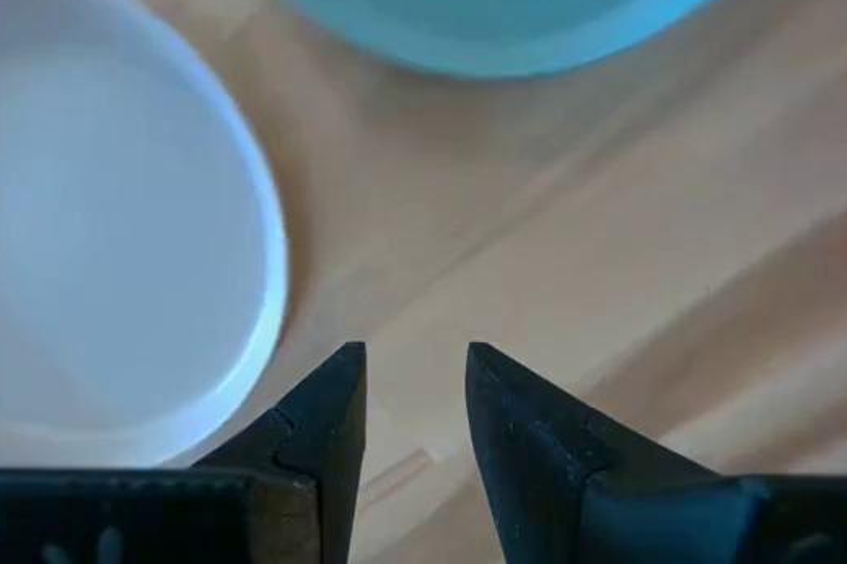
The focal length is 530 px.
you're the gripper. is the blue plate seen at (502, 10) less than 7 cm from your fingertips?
no

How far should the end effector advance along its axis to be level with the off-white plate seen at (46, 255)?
about 9.8 cm

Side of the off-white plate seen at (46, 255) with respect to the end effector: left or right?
left

